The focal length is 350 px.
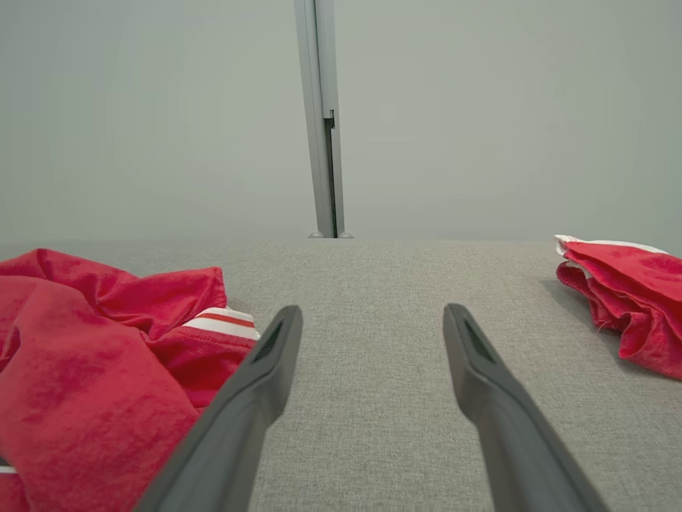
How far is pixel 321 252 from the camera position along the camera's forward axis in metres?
0.445

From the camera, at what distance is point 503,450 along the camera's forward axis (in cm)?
6.2

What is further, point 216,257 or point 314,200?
point 314,200

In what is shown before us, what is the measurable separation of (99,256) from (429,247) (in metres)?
0.426

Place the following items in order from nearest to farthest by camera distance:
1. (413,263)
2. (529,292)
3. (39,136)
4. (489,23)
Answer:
(529,292)
(413,263)
(489,23)
(39,136)

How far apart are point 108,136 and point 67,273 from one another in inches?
29.00

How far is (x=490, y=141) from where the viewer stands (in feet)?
2.408

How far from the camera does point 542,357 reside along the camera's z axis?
253mm

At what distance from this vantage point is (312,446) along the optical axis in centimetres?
19.9

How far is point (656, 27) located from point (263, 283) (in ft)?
2.727

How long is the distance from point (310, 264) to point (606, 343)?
0.296m

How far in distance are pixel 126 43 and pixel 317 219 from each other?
1.674ft

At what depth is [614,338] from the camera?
268mm

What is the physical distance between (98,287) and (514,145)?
2.484 ft

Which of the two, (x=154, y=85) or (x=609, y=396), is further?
(x=154, y=85)

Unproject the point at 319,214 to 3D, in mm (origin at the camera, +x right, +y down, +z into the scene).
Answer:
(-53, -98, 861)

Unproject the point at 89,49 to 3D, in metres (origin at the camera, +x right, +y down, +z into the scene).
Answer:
(-0.509, -0.417, 0.760)

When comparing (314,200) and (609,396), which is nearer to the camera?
(609,396)

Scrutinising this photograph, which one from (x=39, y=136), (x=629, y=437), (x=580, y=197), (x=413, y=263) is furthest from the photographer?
(x=39, y=136)

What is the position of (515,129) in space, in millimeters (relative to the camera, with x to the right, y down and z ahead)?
(356, -259, 718)

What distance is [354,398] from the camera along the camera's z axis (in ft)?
0.745

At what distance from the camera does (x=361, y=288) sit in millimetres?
352

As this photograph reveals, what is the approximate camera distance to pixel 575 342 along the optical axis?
266 mm
